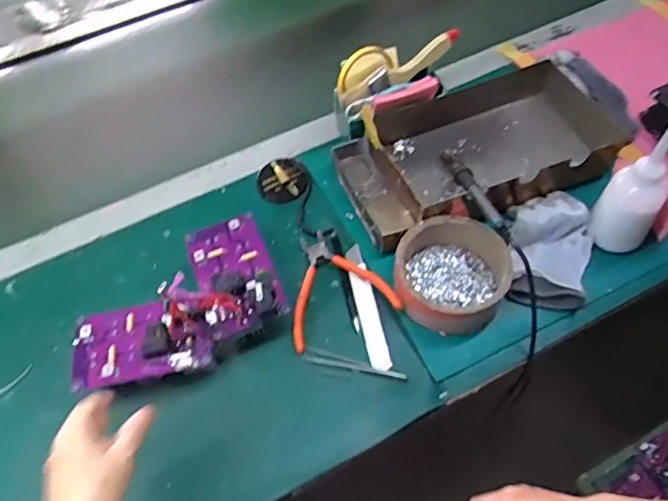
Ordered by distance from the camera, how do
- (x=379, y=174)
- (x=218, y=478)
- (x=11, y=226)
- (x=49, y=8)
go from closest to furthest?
1. (x=218, y=478)
2. (x=379, y=174)
3. (x=11, y=226)
4. (x=49, y=8)

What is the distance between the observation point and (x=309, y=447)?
0.54m

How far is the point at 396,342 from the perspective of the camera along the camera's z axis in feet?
1.94

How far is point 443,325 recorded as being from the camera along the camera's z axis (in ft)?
1.89

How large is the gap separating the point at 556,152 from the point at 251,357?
48.8 centimetres

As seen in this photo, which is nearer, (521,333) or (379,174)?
(521,333)

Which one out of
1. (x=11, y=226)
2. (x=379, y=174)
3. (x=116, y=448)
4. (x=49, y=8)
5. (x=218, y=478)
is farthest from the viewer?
(x=49, y=8)

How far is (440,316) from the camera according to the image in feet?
1.83

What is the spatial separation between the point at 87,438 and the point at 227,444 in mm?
155

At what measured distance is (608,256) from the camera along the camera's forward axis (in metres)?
0.64

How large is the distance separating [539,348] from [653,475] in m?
0.56

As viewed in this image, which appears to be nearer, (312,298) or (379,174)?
(312,298)

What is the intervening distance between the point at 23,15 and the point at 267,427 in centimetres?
89.0

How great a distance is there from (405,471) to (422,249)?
66.6 cm

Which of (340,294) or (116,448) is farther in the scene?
(340,294)

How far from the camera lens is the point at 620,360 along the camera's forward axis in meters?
1.10

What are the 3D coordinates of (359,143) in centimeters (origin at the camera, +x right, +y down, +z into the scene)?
(3.3, -14.1, 71.5)

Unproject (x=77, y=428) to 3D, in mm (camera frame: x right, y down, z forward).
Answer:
(-203, 141, 429)

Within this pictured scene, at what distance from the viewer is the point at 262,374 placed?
1.900ft

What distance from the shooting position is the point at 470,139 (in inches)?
28.68

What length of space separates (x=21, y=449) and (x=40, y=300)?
17.7 cm

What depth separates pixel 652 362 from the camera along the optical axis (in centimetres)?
108.7

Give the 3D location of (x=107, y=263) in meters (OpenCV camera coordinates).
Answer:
(-0.284, 0.016, 0.679)
